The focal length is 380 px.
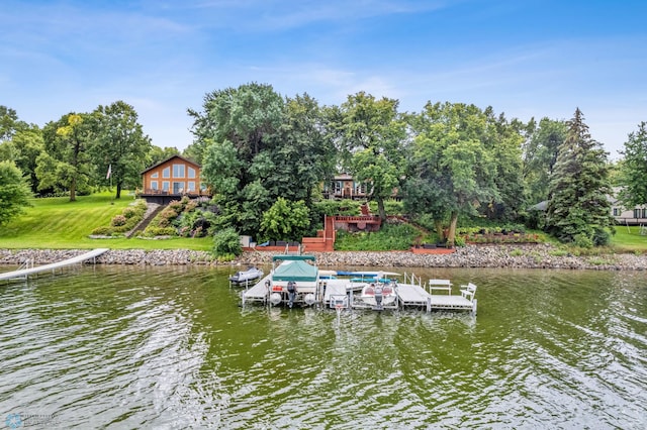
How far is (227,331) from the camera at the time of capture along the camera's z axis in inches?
688

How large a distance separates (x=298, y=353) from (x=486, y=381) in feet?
22.3

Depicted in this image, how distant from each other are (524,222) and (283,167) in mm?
30551

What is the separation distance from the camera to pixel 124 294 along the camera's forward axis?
78.4ft

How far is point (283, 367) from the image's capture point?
13664 millimetres

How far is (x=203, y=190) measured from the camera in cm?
5444

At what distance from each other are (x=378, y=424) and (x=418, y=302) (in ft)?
39.8

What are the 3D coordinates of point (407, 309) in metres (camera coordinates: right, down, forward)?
(4.83, 5.41, 22.00)

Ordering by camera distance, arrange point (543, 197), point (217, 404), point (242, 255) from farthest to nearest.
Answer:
point (543, 197), point (242, 255), point (217, 404)

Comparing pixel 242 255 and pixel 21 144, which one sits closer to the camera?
pixel 242 255

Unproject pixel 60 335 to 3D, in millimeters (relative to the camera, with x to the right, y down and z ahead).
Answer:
(-11299, 5183, 16484)

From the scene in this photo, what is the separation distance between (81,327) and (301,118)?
29706 millimetres

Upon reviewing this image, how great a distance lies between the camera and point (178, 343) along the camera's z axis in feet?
51.8

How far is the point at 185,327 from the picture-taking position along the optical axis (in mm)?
17750

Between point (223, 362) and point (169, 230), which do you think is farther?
point (169, 230)

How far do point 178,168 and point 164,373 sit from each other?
4596 centimetres

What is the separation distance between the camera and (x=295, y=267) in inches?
925

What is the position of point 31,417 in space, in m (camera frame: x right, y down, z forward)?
(-7.88, 5.47, 10.38)

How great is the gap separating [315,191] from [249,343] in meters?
32.1

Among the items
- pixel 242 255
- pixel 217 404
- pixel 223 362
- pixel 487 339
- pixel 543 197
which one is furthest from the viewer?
pixel 543 197

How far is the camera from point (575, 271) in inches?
1348

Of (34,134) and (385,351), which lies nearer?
(385,351)

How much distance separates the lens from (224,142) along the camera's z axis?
38.8m
